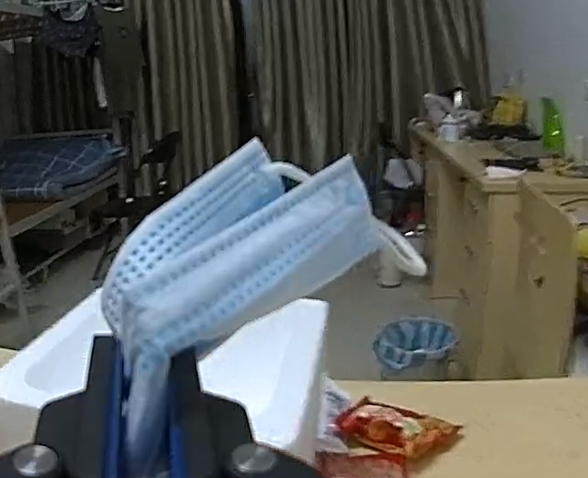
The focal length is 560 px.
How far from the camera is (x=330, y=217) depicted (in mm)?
111

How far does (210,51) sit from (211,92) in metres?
0.287

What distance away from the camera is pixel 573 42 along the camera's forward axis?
78.08 inches

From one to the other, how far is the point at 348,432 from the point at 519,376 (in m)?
0.799

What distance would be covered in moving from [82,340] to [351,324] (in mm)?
2120

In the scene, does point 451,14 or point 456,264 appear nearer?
point 456,264

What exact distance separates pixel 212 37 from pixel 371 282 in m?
1.948

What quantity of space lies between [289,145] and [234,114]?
43.5 cm

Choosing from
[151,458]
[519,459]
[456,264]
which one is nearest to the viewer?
[151,458]

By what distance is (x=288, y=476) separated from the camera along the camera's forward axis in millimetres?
76

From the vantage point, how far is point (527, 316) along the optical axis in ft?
3.534

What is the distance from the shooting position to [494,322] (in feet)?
5.615

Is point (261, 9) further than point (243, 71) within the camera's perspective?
No

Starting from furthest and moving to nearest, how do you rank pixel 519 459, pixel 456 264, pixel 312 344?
pixel 456 264
pixel 519 459
pixel 312 344

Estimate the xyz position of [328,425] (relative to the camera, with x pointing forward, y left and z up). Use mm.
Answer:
(483, -38, -166)

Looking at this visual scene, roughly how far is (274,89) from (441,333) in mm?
2320

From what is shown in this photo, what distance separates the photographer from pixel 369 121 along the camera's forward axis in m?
3.576

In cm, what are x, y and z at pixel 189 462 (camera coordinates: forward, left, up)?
(7.9, 1.4, -3.4)

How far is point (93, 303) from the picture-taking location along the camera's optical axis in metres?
0.385

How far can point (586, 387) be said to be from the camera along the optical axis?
0.548 meters

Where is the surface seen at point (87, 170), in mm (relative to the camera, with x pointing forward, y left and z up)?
(3189, 1243, 419)

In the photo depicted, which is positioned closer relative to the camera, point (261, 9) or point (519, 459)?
point (519, 459)

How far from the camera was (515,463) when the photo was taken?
445 millimetres
